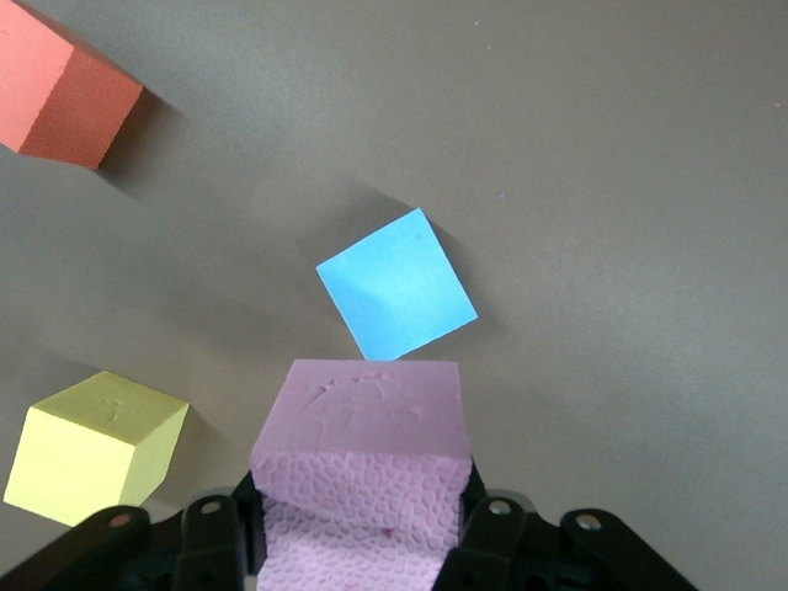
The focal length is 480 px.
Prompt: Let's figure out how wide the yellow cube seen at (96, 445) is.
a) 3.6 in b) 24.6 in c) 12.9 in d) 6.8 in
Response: a

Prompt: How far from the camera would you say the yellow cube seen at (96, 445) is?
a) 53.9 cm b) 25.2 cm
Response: b

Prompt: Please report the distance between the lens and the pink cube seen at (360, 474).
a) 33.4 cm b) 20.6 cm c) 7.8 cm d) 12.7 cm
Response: d

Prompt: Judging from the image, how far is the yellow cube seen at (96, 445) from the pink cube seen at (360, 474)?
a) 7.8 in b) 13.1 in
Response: a

